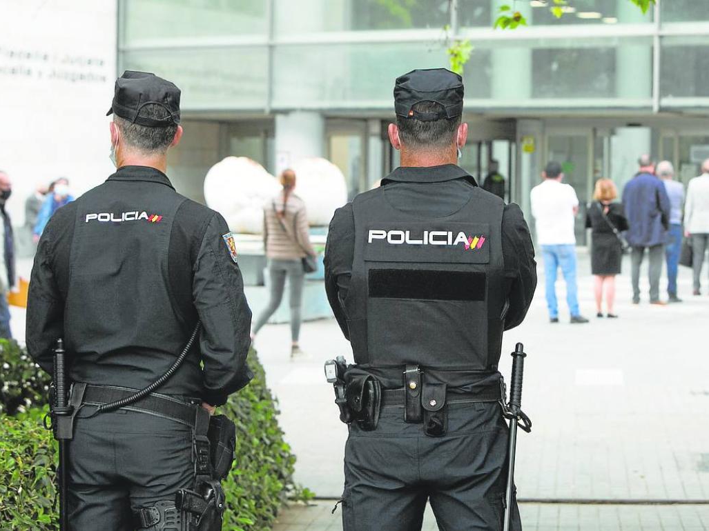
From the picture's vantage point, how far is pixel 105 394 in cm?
360

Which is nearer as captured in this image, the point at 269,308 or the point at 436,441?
the point at 436,441

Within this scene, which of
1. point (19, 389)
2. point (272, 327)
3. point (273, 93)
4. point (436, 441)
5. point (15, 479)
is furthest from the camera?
point (273, 93)

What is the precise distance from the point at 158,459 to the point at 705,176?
45.7 ft

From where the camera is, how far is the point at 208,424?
12.1 feet

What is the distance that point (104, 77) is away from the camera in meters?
8.02

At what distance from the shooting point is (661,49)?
22.2 m

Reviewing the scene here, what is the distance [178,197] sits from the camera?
3.70 meters

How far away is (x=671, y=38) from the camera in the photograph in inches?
875

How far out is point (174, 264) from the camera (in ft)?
11.8

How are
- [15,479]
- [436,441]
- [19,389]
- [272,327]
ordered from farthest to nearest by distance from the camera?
[272,327] → [19,389] → [15,479] → [436,441]

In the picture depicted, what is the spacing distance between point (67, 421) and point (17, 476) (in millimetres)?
647

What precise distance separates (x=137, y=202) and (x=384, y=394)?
0.87 meters

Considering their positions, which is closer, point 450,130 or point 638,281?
point 450,130

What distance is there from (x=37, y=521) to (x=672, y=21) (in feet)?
65.3

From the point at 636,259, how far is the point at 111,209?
42.2 ft

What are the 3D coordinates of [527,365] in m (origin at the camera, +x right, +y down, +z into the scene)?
(1.55, 0.90, 11.71)

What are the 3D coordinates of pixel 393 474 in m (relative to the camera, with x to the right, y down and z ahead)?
(0.10, 0.56, 3.49)

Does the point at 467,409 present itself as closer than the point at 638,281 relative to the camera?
Yes

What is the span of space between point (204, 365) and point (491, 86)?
20231 millimetres

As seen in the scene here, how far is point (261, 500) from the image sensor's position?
19.5 ft

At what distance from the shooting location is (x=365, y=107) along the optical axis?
2428 centimetres

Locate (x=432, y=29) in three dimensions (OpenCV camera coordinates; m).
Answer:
(1.42, -4.31, 23.79)
